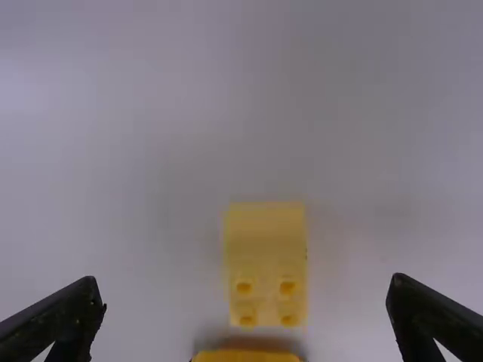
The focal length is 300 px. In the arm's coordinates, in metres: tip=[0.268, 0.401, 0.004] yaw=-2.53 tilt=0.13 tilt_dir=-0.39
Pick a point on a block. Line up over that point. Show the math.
Block: at (264, 233)
Spot straight below the gripper: (247, 262)
Error right in the image ≈ 0.005 m
Error up in the image ≈ 0.010 m
Image right, in the arm's axes = (cos(yaw), sin(yaw)) = (cos(-2.53), sin(-2.53)) = (-0.819, -0.574)
Image up, in the arm's axes = (-sin(yaw), cos(yaw)) = (0.574, -0.819)
Move = error right × image right + error up × image up = 0.005 × (-0.819, -0.574) + 0.010 × (0.574, -0.819) = (0.002, -0.011) m
Target = tip + move = (0.268, 0.401) + (0.002, -0.011) = (0.270, 0.390) m
Distance to move = √(0.002² + (-0.011)²) = 0.011 m
Lined up to begin with (within 0.02 m)? 0.011 < 0.02, so yes
